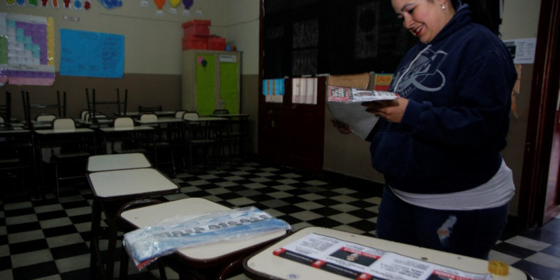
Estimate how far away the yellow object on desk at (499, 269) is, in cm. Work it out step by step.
Endpoints: (488, 266), (509, 270)
Real size ≈ 4.8 cm
Apparent size = √((509 − 488)² + (270 − 266)²) = 21 px
Focal length ≈ 380 px
Distance = focal length × real size ÷ apparent size = 380 × 4.8 ÷ 21 = 86.9 cm
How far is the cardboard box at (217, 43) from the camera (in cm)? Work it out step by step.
Endpoints: (207, 43), (226, 43)
Real size ≈ 32.8 cm
Apparent size = 226 − 207 = 19 px
Distance = focal length × real size ÷ apparent size = 380 × 32.8 ÷ 19 = 656.0 cm
